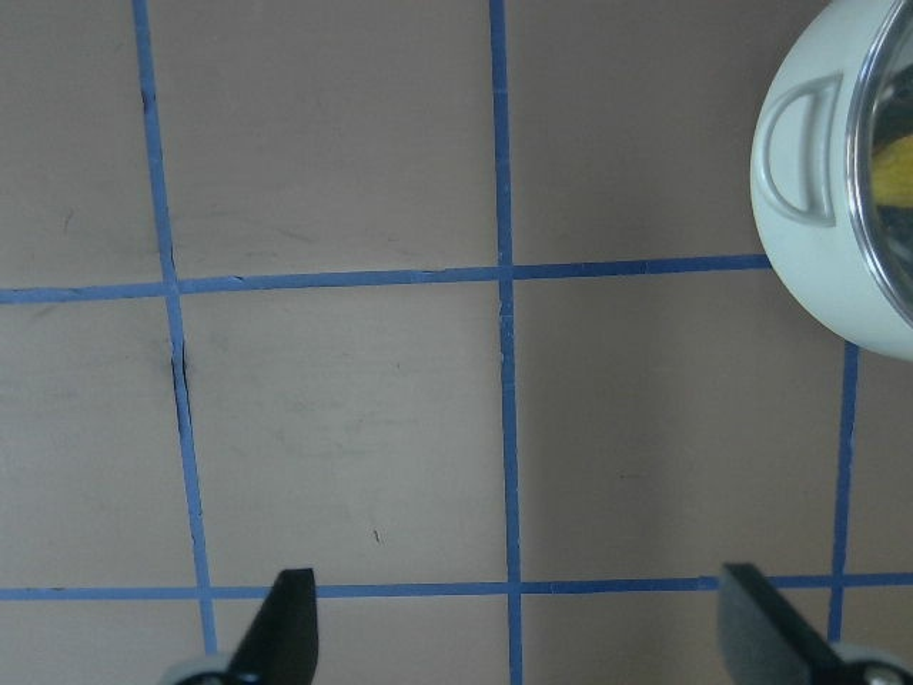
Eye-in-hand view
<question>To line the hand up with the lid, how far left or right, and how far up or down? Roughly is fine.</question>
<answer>23 cm to the right; 13 cm up</answer>
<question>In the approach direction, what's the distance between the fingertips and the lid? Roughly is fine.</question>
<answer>21 cm</answer>
